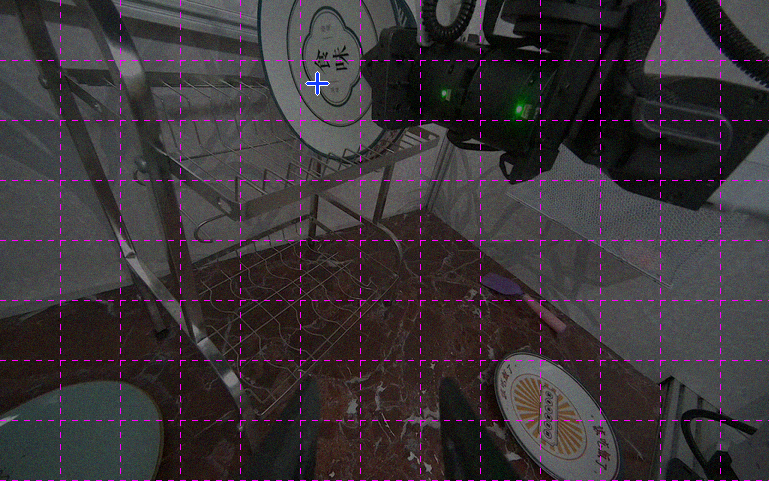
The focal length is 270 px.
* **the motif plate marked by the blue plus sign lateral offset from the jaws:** Left 78 millimetres
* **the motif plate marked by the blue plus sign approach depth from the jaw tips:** 322 millimetres
